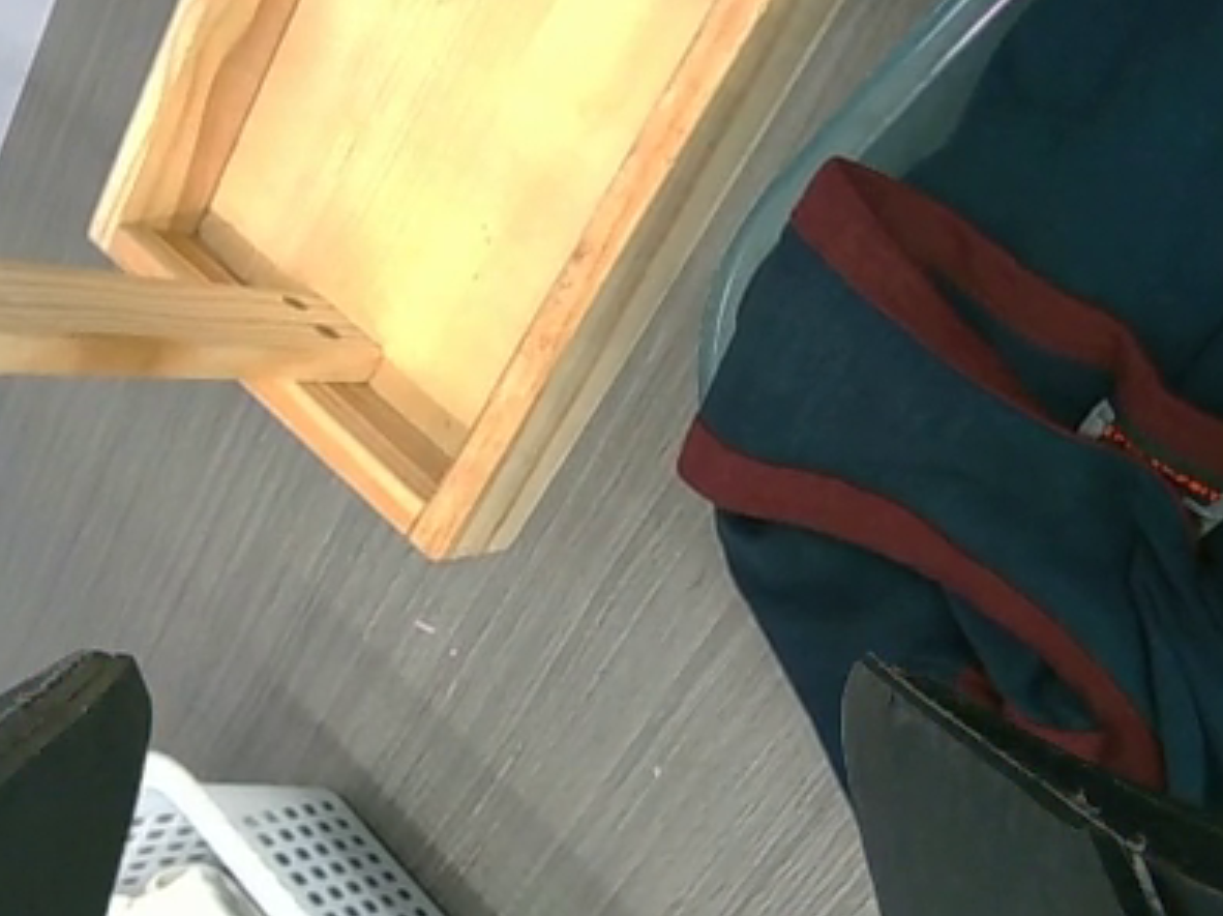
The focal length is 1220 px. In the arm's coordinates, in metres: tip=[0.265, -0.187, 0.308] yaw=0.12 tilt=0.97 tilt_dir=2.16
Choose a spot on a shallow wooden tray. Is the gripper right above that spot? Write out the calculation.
Shallow wooden tray: pixel (495, 29)
Going straight down, the gripper lands at: (921, 564)
Gap right in the picture ≈ -0.189 m
Gap up in the picture ≈ 0.196 m
Picture right, in the arm's axes = (cos(yaw), sin(yaw)) = (cos(0.12), sin(0.12)) = (0.993, 0.120)
Picture up, in the arm's axes = (-sin(yaw), cos(yaw)) = (-0.120, 0.993)
Move = gap right × picture right + gap up × picture up = -0.189 × (0.993, 0.120) + 0.196 × (-0.120, 0.993) = (-0.211, 0.172) m
New position = tip + move = (0.265, -0.187) + (-0.211, 0.172) = (0.054, -0.015) m
Distance to move = √((-0.211)² + 0.172²) = 0.272 m
Lined up (within 0.02 m)? 0.272 ≥ 0.02, so no
